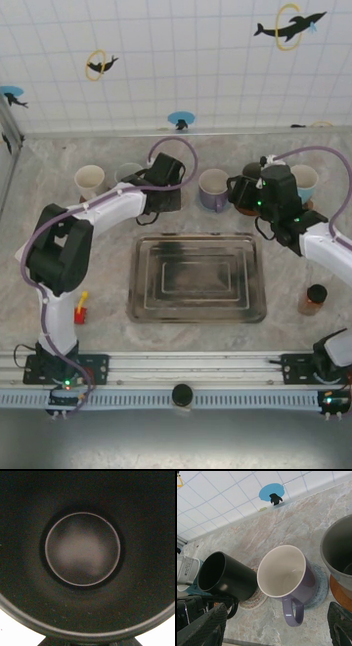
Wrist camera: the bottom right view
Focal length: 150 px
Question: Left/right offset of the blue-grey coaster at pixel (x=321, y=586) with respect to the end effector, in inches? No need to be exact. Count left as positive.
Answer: -3

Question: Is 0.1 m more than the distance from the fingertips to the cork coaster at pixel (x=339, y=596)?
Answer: No.

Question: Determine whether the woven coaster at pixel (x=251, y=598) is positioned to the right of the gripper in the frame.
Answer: No.

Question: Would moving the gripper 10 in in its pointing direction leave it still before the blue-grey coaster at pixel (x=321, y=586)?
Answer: No.

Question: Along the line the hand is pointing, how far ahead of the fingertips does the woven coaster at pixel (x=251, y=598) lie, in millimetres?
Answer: 189

